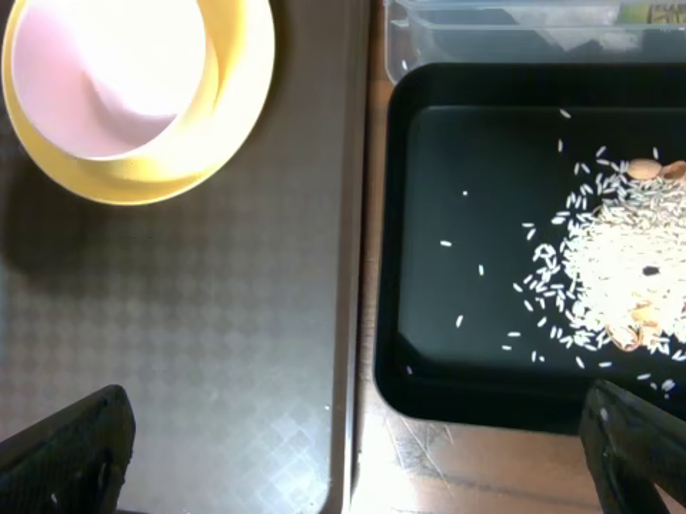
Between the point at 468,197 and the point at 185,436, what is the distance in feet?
0.78

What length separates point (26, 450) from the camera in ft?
0.22

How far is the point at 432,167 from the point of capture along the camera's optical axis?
0.916 ft

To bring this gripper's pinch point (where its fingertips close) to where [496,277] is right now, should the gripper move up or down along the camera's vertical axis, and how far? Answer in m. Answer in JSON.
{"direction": "up", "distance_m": 0.022}

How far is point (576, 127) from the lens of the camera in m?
0.27

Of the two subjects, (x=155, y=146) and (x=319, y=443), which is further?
(x=319, y=443)

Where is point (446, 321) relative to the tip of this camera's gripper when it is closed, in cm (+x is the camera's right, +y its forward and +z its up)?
(6.2, 18.3, -0.5)

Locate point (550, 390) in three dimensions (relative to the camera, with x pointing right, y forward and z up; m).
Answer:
(0.121, 0.269, -0.078)

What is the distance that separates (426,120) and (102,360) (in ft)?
0.87

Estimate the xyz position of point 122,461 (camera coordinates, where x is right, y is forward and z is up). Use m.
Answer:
(-0.044, 0.093, -0.041)

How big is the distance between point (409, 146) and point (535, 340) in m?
0.14

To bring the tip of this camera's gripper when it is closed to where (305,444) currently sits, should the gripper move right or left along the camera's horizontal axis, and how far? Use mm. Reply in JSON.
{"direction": "left", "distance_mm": 25}

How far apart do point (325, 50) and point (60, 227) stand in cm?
21.7

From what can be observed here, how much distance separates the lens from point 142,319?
1.021 ft

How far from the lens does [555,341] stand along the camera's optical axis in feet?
0.88

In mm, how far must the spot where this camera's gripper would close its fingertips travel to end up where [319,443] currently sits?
214

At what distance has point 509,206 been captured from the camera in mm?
272

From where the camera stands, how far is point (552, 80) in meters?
0.25

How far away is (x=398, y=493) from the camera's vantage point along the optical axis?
0.29 metres

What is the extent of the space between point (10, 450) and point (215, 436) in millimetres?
255

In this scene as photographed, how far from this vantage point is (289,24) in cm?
29.4

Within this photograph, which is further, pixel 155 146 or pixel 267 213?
pixel 267 213

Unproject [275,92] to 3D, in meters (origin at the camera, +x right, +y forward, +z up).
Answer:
(-0.043, 0.296, 0.106)

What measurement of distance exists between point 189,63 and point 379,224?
6.34 inches

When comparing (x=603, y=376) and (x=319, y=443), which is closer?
(x=603, y=376)
